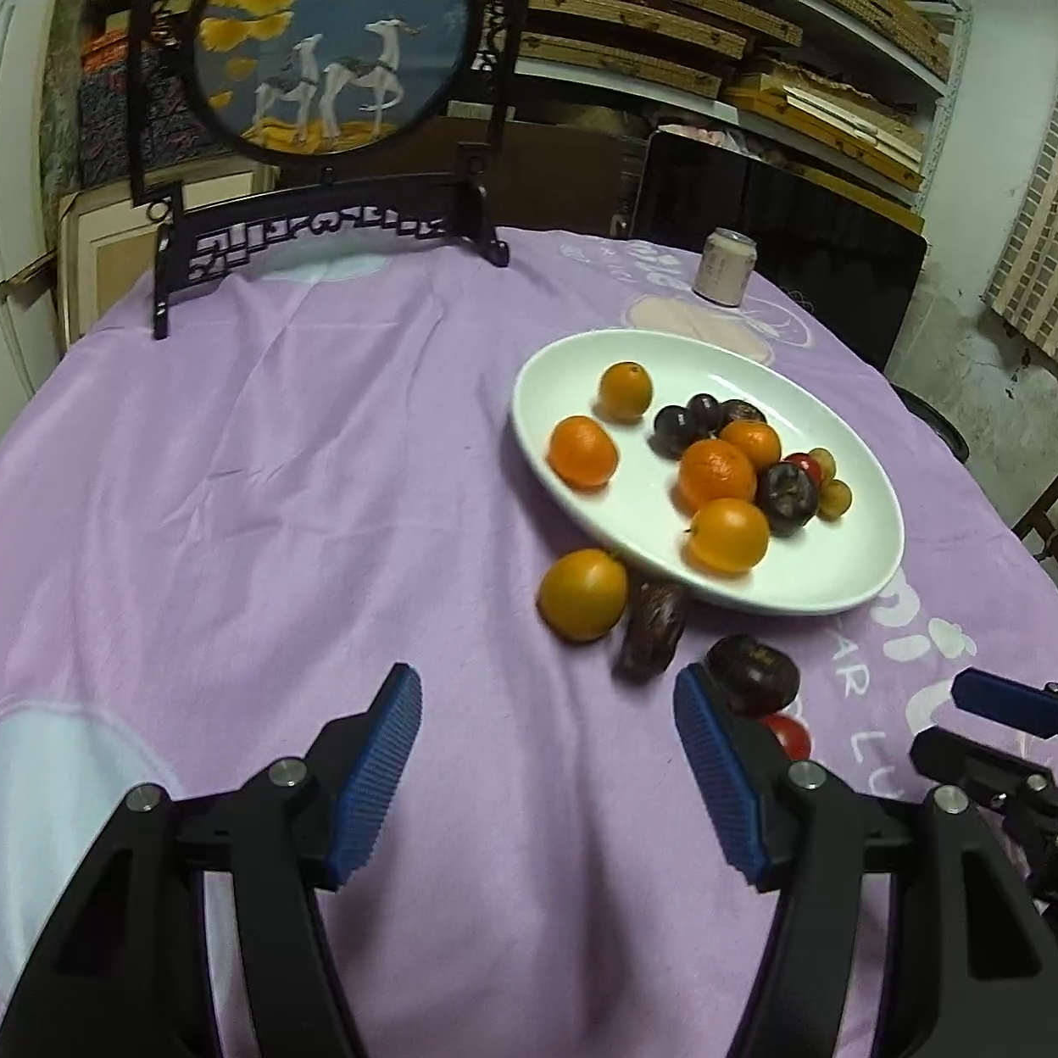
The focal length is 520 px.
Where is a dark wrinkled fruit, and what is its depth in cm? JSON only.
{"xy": [652, 632], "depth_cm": 19.6}
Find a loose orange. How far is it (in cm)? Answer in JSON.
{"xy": [584, 594], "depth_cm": 20.7}
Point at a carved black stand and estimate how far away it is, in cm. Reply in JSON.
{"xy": [323, 222], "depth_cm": 44.5}
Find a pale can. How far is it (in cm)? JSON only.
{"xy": [728, 268], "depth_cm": 53.7}
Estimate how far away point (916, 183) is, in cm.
103.5
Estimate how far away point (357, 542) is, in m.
0.232
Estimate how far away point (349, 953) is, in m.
0.119
